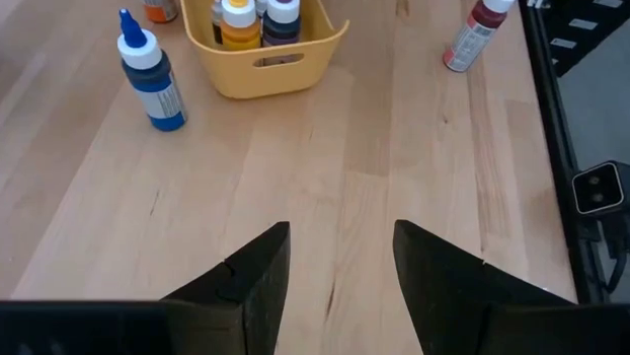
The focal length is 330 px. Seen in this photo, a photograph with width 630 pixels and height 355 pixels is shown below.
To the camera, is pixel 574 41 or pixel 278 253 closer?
pixel 278 253

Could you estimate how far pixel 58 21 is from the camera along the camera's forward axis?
1.166 feet

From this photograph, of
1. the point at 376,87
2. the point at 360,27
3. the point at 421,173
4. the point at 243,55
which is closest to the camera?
the point at 243,55

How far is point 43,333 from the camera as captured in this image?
0.035m

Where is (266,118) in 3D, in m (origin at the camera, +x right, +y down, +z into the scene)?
(-0.050, -0.061, 0.339)

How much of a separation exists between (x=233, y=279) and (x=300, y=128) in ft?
0.925

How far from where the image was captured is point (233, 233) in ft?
0.931

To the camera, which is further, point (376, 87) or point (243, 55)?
point (376, 87)

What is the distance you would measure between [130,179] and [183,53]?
0.156 m

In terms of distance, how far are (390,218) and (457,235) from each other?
67mm

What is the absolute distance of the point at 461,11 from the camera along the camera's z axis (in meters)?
0.458

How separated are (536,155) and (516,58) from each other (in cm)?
14.9

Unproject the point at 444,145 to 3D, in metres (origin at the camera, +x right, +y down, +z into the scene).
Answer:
(0.140, -0.035, 0.355)

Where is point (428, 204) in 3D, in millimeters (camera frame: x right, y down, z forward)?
(112, 26, 322)

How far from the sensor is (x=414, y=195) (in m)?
0.324

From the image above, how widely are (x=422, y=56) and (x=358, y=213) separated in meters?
0.231

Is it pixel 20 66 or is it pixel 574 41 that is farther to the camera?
pixel 574 41

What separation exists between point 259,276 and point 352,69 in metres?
0.352

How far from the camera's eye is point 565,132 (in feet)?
1.248

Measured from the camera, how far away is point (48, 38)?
0.344 metres

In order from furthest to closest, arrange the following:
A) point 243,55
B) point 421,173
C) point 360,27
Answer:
point 360,27 → point 421,173 → point 243,55

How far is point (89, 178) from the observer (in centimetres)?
28.7

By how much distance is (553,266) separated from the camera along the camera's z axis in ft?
1.023
